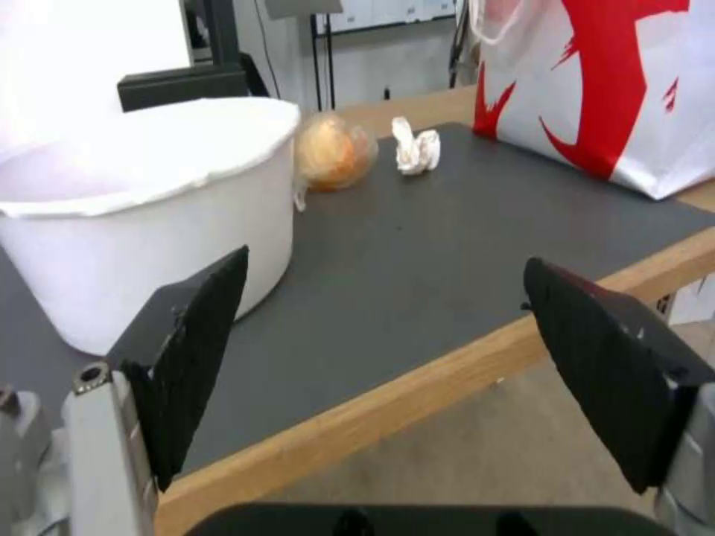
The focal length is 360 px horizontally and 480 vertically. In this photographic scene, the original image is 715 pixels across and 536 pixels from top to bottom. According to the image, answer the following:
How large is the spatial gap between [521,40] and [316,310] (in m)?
0.36

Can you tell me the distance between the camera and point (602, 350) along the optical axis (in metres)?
0.08

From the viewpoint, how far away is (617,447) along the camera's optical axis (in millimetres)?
81

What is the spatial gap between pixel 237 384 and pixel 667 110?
1.307 feet

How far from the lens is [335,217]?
0.38 metres

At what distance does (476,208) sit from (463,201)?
19mm

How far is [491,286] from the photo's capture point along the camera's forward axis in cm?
26.5

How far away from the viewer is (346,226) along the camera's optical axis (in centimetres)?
35.9

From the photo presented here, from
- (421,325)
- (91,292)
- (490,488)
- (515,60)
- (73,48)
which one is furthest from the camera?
(490,488)

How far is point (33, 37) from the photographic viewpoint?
0.59m

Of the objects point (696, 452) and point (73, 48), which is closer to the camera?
point (696, 452)

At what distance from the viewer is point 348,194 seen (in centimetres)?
41.8

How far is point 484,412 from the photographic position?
1.12 m

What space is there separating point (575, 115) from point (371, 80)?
314.5 cm

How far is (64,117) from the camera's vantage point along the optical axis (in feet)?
2.09

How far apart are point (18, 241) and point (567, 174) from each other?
481 millimetres

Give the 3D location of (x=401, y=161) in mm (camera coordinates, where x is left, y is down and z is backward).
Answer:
(-54, -97, -437)

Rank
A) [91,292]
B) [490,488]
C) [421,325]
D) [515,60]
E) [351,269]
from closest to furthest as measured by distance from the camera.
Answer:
1. [91,292]
2. [421,325]
3. [351,269]
4. [515,60]
5. [490,488]

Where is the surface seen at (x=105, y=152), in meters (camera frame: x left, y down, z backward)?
(0.227, -0.079, -0.325)

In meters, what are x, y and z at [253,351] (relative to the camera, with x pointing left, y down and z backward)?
(0.065, 0.039, -0.228)

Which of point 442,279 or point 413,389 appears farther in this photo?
point 442,279

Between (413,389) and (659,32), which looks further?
(659,32)

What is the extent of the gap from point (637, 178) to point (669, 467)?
372 millimetres
